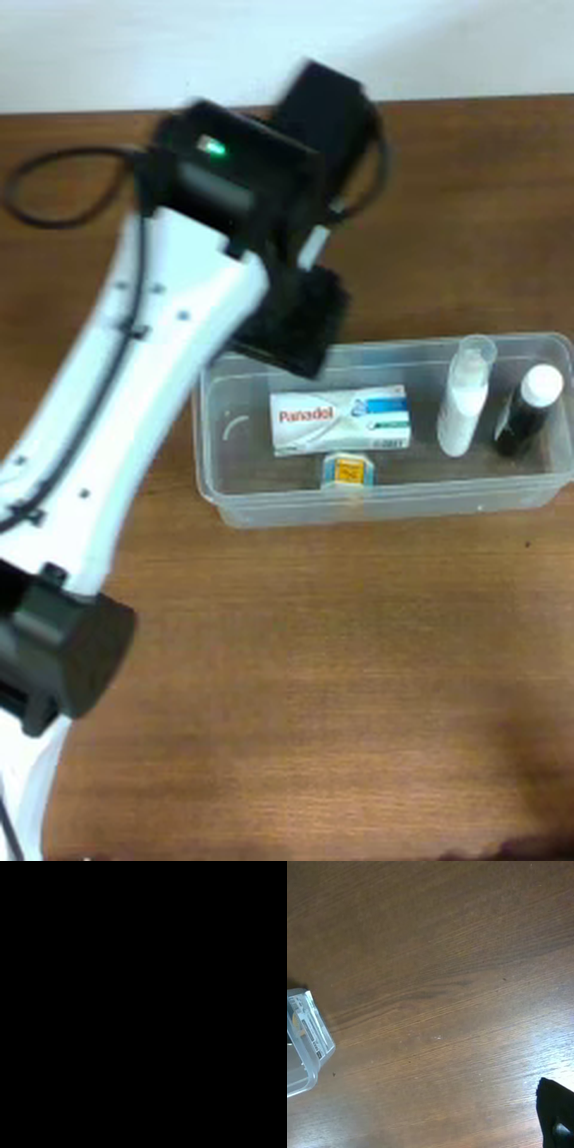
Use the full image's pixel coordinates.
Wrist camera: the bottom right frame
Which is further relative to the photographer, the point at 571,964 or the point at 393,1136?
the point at 393,1136

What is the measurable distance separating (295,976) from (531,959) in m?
0.331

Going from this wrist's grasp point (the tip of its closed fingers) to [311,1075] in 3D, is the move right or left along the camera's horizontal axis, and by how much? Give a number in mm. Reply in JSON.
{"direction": "left", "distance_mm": 125}

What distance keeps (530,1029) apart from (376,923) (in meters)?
0.256

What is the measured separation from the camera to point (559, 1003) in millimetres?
366

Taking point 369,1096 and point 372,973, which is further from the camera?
point 369,1096

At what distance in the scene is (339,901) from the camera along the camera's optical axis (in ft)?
1.122

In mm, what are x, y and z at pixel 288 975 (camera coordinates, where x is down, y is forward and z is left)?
(-44, 364, 215)

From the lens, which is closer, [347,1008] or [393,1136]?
[347,1008]

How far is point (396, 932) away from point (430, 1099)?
25.3cm

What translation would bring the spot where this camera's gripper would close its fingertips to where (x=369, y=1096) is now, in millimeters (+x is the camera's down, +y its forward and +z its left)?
(112, 308, 83)

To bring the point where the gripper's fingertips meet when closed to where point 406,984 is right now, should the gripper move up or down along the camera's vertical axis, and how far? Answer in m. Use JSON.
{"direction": "up", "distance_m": 0.063}

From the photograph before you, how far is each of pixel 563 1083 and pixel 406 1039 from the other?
0.742 feet

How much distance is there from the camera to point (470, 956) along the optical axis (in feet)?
1.165

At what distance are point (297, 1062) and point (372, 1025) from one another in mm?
145

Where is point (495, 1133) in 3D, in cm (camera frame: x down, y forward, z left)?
(19.6, 40.8, -9.6)

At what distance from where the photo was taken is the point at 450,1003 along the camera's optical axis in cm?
36.8

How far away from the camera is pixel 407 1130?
412mm

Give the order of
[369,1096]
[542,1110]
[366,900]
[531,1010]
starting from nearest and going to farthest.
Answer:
1. [542,1110]
2. [366,900]
3. [531,1010]
4. [369,1096]

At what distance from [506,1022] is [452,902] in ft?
0.584

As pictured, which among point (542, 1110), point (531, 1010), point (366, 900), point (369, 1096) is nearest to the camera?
point (542, 1110)

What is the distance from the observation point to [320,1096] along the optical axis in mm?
404

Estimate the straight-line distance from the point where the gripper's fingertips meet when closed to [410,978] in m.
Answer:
0.278

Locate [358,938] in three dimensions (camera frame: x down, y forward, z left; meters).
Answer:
(-0.093, 0.352, 0.101)

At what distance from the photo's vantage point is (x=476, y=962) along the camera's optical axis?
1.170 feet

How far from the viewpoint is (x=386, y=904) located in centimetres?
34.2

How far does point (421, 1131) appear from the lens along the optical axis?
0.411 m
